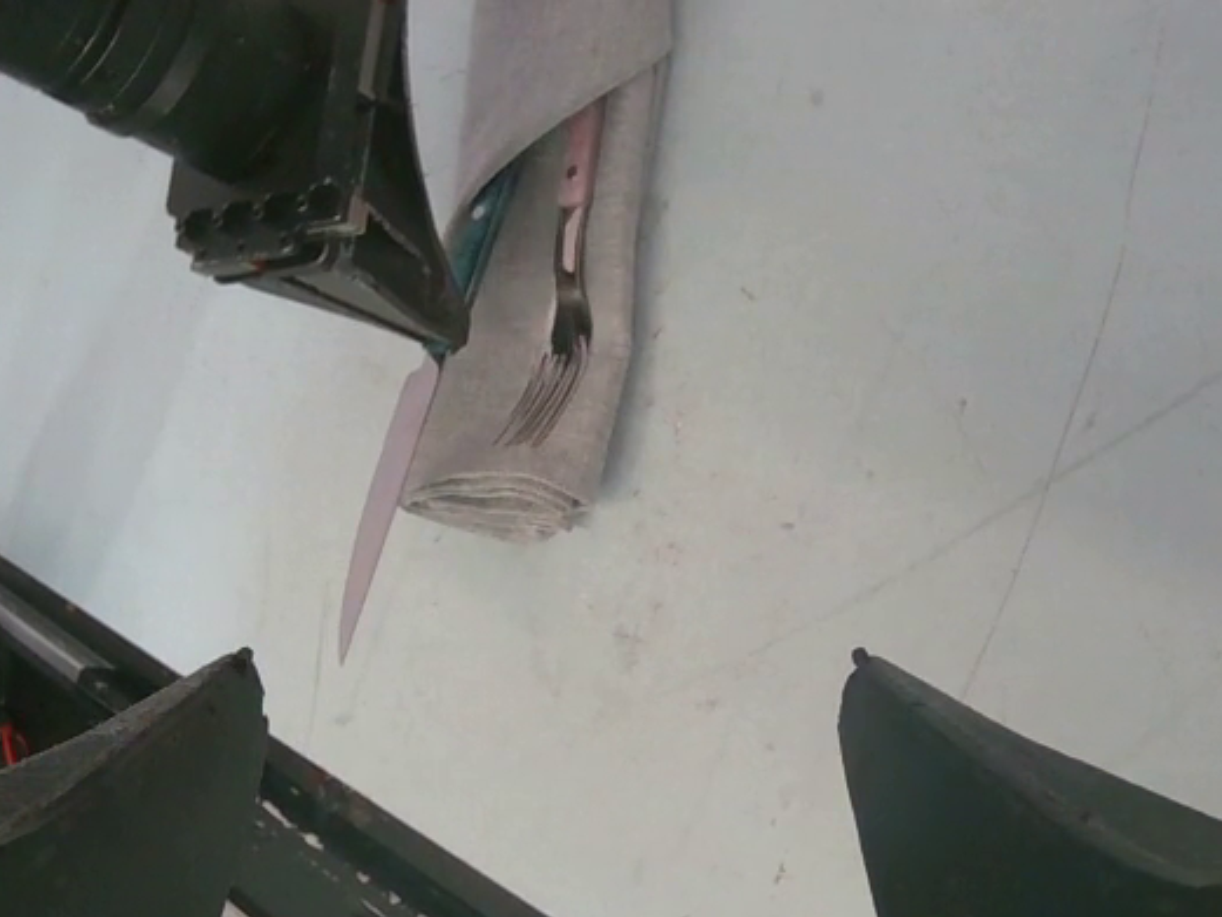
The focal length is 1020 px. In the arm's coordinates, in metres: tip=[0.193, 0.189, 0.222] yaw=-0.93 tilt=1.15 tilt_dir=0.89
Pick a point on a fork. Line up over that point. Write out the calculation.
Fork: at (568, 345)
Where the gripper would land: (868, 724)
Offset right in the image ≈ -0.099 m
Offset up in the image ≈ 0.145 m
Image right, in the arm's axes = (cos(yaw), sin(yaw)) = (cos(-0.93), sin(-0.93)) = (0.598, -0.802)
Image up, in the arm's axes = (-sin(yaw), cos(yaw)) = (0.802, 0.598)
Move = offset right * image right + offset up * image up = -0.099 * (0.598, -0.802) + 0.145 * (0.802, 0.598) = (0.057, 0.166) m
Goal = tip + move = (0.193, 0.189) + (0.057, 0.166) = (0.250, 0.355) m
Distance to move = sqrt(0.057^2 + 0.166^2) = 0.176 m
Lined up to begin with (within 0.02 m)? 0.176 >= 0.02, so no
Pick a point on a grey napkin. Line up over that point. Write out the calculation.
Grey napkin: at (568, 52)
Where the gripper would land: (868, 724)
Offset right in the image ≈ -0.097 m
Offset up in the image ≈ 0.271 m
Image right, in the arm's axes = (cos(yaw), sin(yaw)) = (cos(-0.93), sin(-0.93)) = (0.598, -0.802)
Image up, in the arm's axes = (-sin(yaw), cos(yaw)) = (0.802, 0.598)
Move = offset right * image right + offset up * image up = -0.097 * (0.598, -0.802) + 0.271 * (0.802, 0.598) = (0.159, 0.240) m
Goal = tip + move = (0.193, 0.189) + (0.159, 0.240) = (0.352, 0.429) m
Distance to move = sqrt(0.159^2 + 0.240^2) = 0.288 m
Lined up to begin with (within 0.02 m)? 0.288 >= 0.02, so no
